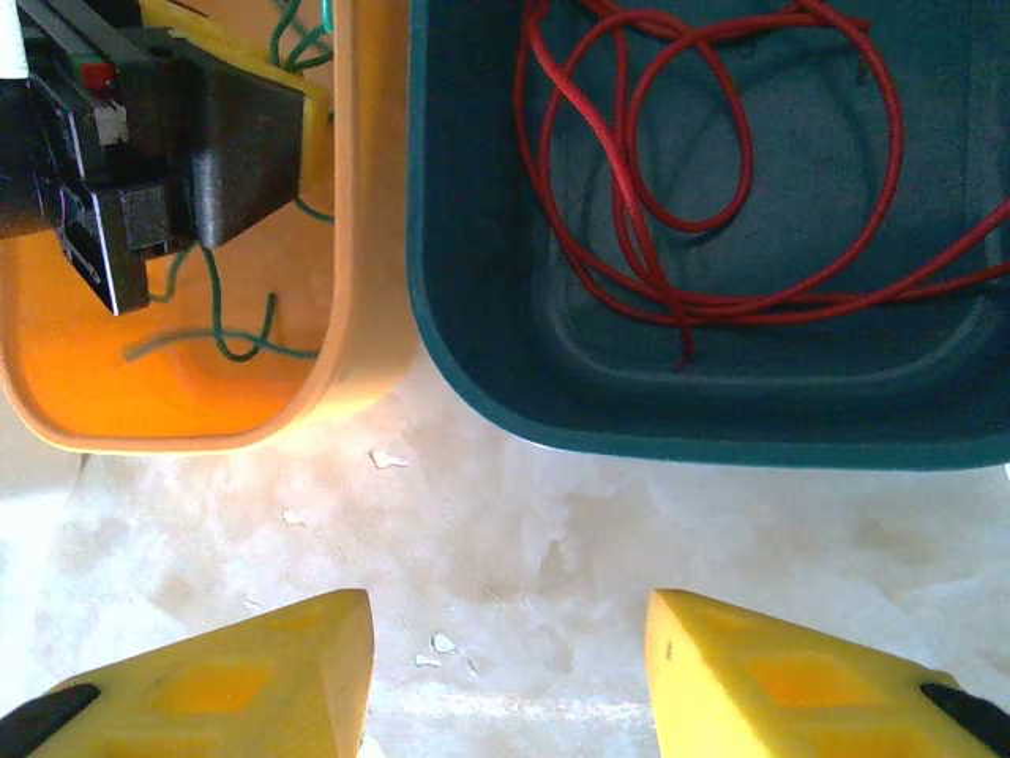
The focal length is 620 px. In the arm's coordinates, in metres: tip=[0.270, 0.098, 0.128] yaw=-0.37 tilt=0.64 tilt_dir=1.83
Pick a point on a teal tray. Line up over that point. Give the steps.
Teal tray: at (679, 435)
Spot straight below the gripper: (651, 511)
Offset right in the picture ≈ 0.017 m
Offset up in the picture ≈ 0.026 m
Picture right, in the arm's axes = (cos(yaw), sin(yaw)) = (cos(-0.37), sin(-0.37)) = (0.932, -0.362)
Picture up, in the arm's axes = (-sin(yaw), cos(yaw)) = (0.362, 0.932)
Move = offset right × picture right + offset up × picture up = 0.017 × (0.932, -0.362) + 0.026 × (0.362, 0.932) = (0.025, 0.018) m
New position = tip + move = (0.270, 0.098) + (0.025, 0.018) = (0.295, 0.116) m
Distance to move = √(0.025² + 0.018²) = 0.031 m
Lined up already (within 0.02 m)? 0.031 ≥ 0.02, so no
